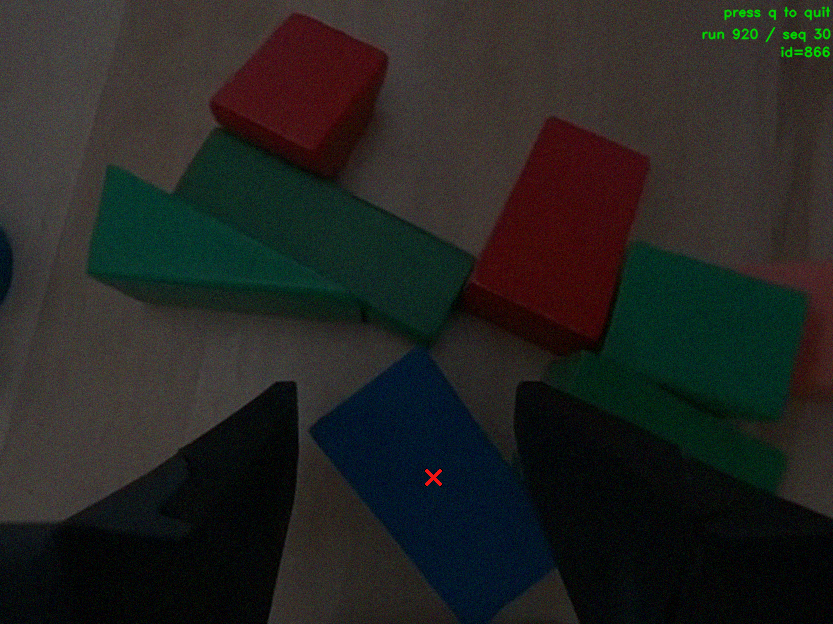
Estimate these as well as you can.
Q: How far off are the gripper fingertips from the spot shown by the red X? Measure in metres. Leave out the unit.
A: 0.020
